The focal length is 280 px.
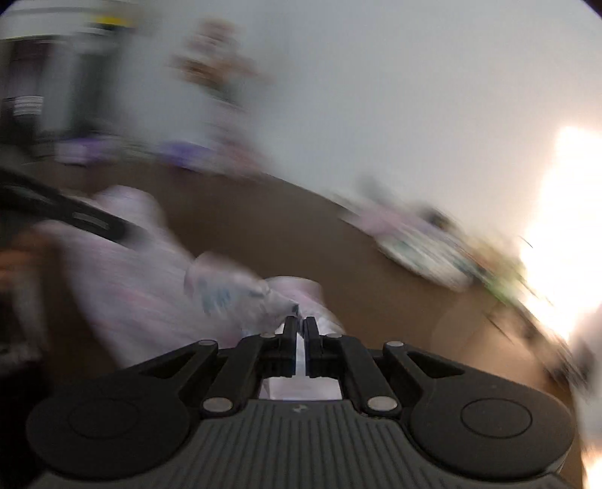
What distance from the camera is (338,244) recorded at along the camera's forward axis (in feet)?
1.79

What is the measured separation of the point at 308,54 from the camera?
0.81m

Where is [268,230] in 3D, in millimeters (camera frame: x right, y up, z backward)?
(-62, 54, -534)

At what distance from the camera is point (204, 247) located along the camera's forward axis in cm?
41.7

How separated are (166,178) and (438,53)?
87.0cm

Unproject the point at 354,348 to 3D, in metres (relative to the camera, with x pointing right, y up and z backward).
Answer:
(0.017, -0.028, -0.085)

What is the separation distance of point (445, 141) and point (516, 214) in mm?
272

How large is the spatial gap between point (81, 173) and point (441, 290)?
1007 mm

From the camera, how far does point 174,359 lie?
0.08 meters

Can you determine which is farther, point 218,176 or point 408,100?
point 218,176

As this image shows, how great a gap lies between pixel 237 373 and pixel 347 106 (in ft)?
2.95

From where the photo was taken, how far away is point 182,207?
55.6cm

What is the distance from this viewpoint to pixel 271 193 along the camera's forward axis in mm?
782

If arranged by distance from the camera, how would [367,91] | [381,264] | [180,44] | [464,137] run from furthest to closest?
[180,44]
[367,91]
[464,137]
[381,264]

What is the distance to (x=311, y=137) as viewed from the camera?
901 millimetres

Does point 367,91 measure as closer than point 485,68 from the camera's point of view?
No

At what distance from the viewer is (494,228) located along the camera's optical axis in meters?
0.61

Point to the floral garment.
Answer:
(233, 293)
